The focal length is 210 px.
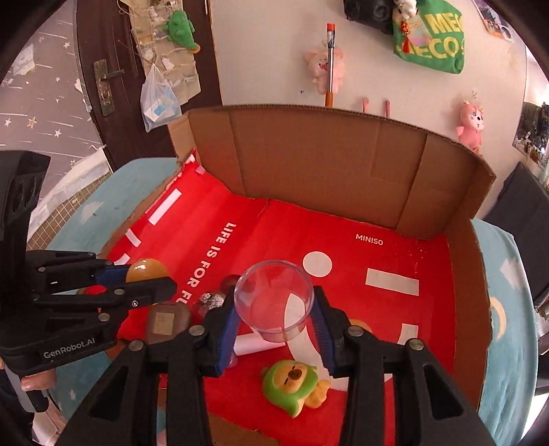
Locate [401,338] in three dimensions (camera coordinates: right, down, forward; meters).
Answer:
(0.121, 0.096, 0.159)

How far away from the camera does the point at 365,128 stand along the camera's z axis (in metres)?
0.169

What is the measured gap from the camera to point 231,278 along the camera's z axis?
0.189 meters

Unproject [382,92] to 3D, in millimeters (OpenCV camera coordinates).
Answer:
(513, -701, 733)

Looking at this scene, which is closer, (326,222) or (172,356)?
(172,356)

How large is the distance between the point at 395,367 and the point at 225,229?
24.0cm

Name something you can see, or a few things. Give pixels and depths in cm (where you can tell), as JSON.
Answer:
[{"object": "brownish block", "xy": [166, 324], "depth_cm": 16.5}, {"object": "green duck toy", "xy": [292, 384], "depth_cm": 11.7}, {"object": "dark door", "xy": [103, 69]}, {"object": "clear plastic cup", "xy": [273, 300]}, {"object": "cardboard box", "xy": [326, 165], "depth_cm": 21.9}]

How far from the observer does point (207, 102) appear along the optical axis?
40.21 inches

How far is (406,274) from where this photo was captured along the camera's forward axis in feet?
0.664

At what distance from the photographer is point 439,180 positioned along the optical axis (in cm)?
16.5

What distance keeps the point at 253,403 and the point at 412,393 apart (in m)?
0.141

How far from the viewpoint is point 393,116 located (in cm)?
79.8

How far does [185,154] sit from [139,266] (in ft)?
0.595

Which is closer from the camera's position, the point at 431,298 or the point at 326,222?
the point at 431,298

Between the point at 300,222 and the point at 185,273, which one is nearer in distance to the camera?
the point at 185,273

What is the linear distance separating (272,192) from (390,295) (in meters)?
0.194

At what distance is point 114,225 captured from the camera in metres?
0.299

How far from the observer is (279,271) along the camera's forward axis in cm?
12.0
